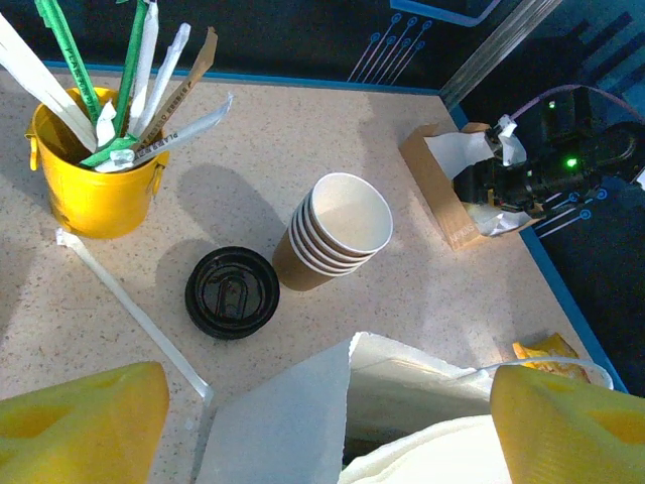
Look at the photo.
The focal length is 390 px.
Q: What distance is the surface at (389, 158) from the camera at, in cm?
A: Roughly 66.1 centimetres.
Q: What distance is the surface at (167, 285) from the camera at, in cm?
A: Roughly 40.4 centimetres.
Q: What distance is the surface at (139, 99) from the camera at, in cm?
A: Roughly 34.3 centimetres.
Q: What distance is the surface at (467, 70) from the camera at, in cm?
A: Roughly 80.9 centimetres.
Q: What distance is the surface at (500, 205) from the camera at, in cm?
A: Roughly 58.2 centimetres.
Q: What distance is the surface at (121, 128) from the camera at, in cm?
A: Roughly 35.4 centimetres.
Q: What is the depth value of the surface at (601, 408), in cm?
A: Roughly 6.9 centimetres.
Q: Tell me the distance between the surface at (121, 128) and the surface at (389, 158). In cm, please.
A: Roughly 42.8 centimetres.
